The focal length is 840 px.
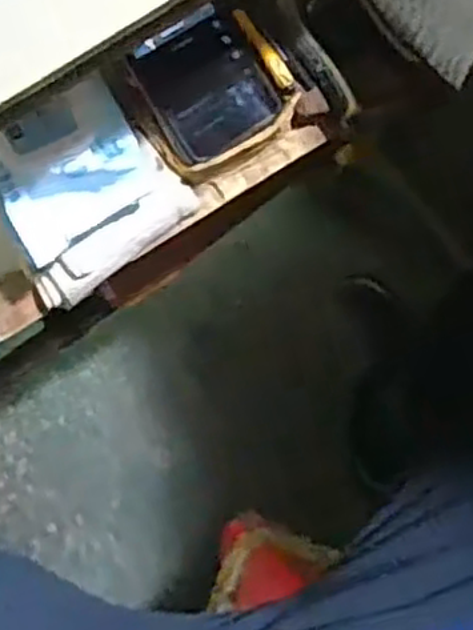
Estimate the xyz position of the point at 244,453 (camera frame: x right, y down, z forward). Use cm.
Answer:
(0.9, 17.9, 117.7)

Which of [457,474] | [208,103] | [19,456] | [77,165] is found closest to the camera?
[77,165]

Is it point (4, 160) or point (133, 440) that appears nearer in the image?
point (4, 160)

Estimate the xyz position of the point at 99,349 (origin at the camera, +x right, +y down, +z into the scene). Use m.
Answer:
(-0.185, 0.043, 1.143)

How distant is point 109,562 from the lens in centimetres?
112.3

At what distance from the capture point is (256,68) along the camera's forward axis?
1.885 feet

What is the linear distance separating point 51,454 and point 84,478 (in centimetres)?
5.3

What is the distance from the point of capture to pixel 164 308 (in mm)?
1167

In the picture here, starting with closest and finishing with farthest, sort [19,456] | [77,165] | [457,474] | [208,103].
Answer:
[77,165]
[208,103]
[457,474]
[19,456]

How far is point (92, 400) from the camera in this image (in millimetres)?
1143

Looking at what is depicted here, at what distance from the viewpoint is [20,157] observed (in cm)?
50.0

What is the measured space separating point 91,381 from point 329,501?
1.150 feet

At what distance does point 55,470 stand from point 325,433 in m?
0.36

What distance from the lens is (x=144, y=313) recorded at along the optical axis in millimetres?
1158

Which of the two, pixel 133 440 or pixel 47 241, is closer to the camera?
pixel 47 241

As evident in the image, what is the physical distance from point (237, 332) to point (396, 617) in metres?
0.68

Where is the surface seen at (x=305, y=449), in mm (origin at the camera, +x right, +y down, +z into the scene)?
(91, 173, 1180)

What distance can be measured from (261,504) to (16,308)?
2.187ft

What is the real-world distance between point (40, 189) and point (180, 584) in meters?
0.76

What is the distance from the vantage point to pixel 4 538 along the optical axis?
1093 millimetres

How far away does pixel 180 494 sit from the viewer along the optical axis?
1160 millimetres

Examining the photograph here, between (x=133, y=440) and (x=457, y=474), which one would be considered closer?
(x=457, y=474)

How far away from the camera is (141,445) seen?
3.785ft
